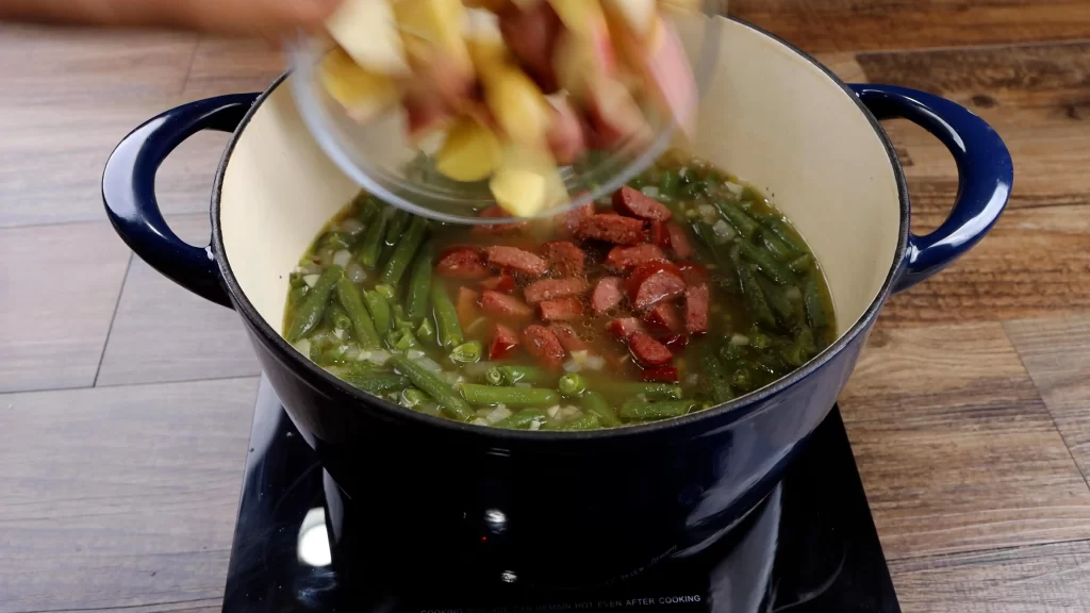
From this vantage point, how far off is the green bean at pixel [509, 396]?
49.7 cm
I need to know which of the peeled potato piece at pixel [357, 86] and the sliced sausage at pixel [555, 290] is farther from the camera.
the sliced sausage
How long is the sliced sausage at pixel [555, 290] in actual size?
2.9 cm
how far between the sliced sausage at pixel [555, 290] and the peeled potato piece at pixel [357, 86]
14.6 cm
